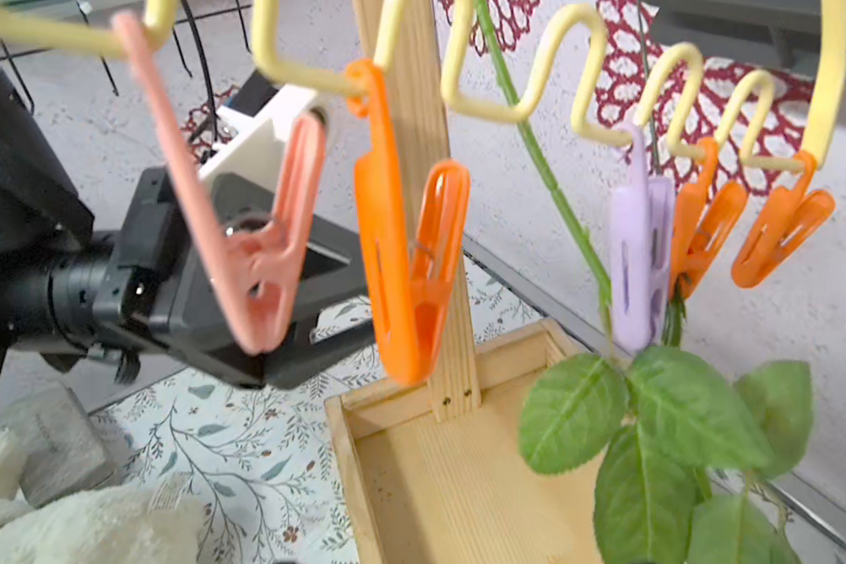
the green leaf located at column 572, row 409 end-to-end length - 2 inches.
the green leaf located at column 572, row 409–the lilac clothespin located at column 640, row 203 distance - 3 inches.
